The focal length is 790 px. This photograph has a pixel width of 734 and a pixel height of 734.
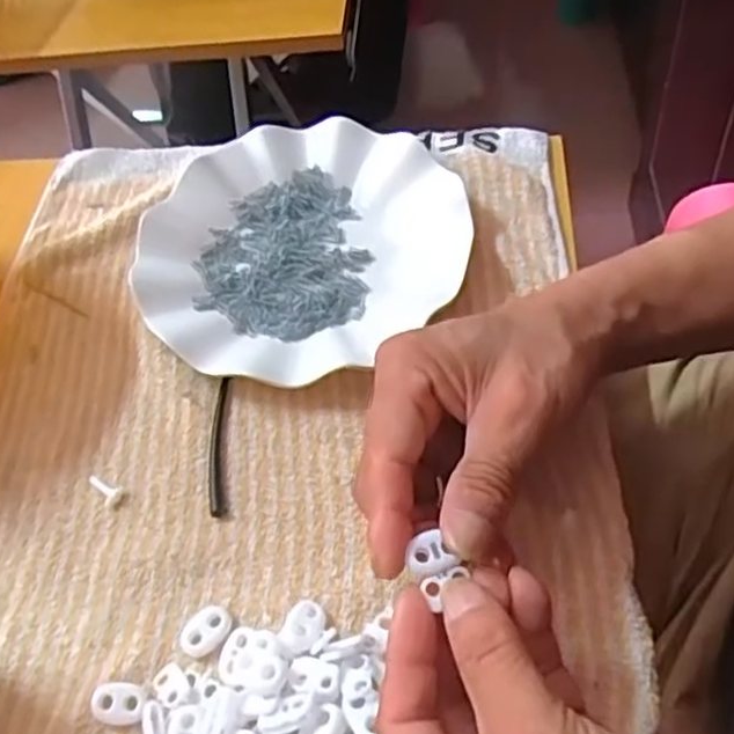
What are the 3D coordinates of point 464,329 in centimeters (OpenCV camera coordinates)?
(3.8, -1.5, 31.0)

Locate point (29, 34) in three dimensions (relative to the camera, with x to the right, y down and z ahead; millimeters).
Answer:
(-292, -288, 654)

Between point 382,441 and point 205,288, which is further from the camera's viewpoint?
point 205,288

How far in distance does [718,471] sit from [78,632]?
0.322 metres

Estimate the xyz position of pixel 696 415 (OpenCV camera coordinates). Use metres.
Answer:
(0.175, 0.025, 0.437)

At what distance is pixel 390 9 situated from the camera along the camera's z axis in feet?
4.537

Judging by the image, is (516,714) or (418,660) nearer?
(516,714)

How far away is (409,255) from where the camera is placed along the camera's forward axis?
435 mm

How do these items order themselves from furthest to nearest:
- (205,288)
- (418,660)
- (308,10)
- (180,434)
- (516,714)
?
(308,10)
(205,288)
(180,434)
(418,660)
(516,714)

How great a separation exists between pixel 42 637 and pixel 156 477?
0.084 metres

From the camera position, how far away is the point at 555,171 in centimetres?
47.5

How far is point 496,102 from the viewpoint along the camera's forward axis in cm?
138.1

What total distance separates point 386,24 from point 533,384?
1.241 m

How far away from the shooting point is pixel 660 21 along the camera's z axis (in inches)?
46.63

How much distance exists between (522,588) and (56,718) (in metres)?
0.198

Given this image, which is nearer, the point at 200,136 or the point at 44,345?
the point at 44,345

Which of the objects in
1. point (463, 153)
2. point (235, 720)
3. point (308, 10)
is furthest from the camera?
point (308, 10)

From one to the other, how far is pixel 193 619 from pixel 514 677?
0.150m

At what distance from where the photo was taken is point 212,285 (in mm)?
437

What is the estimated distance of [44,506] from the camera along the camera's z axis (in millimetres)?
382

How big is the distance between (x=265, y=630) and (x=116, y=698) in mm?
65

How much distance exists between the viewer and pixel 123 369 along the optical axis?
424 mm

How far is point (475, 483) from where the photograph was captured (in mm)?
293
